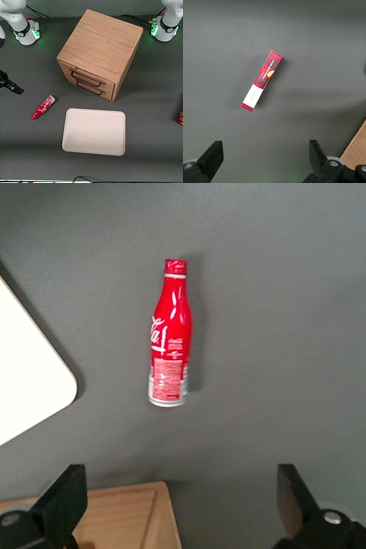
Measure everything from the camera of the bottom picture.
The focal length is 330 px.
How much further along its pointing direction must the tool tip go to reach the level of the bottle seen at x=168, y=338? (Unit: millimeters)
252
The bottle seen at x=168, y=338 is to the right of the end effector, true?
Nope.
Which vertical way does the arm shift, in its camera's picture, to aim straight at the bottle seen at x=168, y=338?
up
